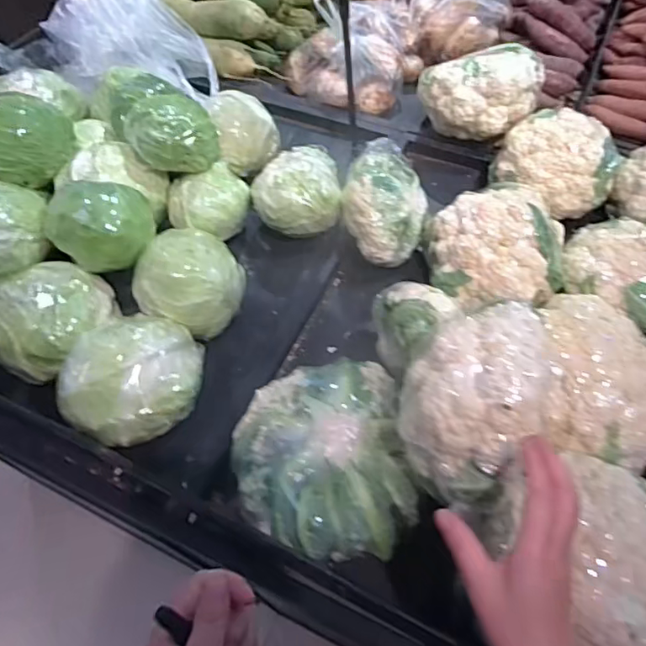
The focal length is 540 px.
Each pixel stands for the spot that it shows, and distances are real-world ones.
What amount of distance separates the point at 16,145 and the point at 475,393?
0.75 metres

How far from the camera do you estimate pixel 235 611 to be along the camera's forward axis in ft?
1.30

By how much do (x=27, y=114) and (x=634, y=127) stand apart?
1.05 meters

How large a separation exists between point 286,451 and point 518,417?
261 mm

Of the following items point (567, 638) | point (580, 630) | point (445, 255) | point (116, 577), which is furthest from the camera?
point (116, 577)

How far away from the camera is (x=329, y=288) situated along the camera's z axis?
2.860 feet

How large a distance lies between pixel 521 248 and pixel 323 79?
1.925 feet

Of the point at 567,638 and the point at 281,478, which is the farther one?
the point at 281,478

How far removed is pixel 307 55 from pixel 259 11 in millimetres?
132

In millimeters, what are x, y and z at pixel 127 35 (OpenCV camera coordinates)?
(-373, -557, 1006)

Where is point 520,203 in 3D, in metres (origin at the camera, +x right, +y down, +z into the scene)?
(0.283, -0.172, 0.738)

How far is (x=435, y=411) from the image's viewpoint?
19.18 inches

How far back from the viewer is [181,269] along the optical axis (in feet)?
2.40

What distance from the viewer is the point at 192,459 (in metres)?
0.73

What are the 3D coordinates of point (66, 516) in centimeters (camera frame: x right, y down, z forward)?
(-81.6, 60.4, 188.1)

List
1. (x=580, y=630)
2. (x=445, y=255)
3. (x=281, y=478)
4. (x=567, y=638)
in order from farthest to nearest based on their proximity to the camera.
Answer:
(x=445, y=255), (x=281, y=478), (x=580, y=630), (x=567, y=638)

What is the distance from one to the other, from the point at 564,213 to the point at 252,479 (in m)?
0.64

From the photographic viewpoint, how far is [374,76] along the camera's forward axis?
1034 millimetres

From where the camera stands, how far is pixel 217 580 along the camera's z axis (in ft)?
1.29

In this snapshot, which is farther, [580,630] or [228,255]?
[228,255]

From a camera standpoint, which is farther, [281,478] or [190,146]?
[190,146]

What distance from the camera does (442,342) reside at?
0.52 m

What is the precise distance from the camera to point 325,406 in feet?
2.07
